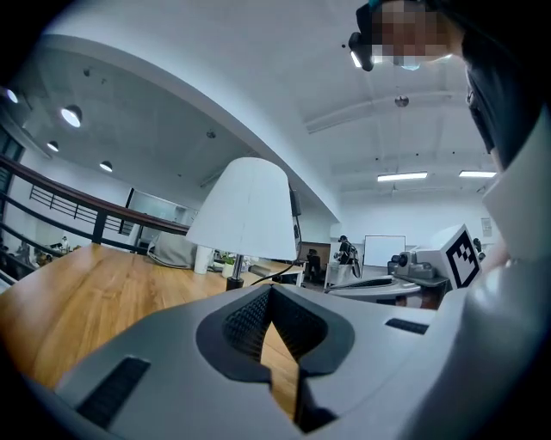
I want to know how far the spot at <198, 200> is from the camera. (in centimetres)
434.5 centimetres
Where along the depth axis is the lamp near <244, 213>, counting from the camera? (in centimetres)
17.0 centimetres
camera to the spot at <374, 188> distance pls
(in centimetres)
341.4 centimetres
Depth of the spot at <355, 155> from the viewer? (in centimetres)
250.6 centimetres
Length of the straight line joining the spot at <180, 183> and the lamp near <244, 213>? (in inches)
190.6 inches
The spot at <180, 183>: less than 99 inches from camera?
No
